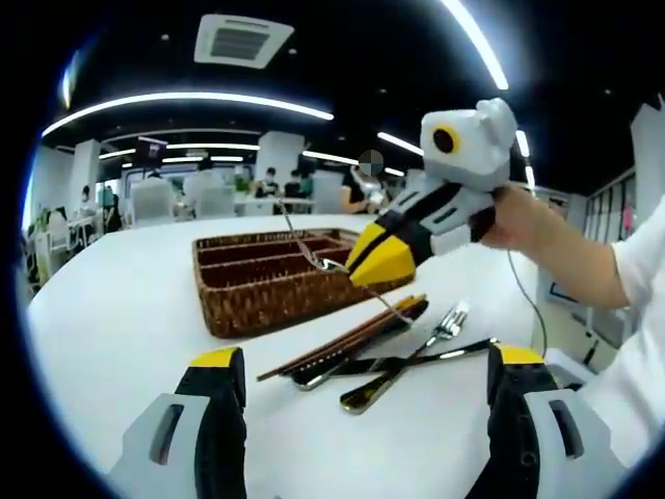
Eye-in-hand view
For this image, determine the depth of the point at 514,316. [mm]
Around 252 mm.
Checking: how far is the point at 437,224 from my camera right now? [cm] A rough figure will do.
Around 16 cm.
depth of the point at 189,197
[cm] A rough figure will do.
Around 157 cm.
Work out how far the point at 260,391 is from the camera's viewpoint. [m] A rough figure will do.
Around 0.12 m.
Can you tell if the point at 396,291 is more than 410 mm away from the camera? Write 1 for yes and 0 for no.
0
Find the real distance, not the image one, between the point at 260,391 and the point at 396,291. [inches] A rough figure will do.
Around 9 in.
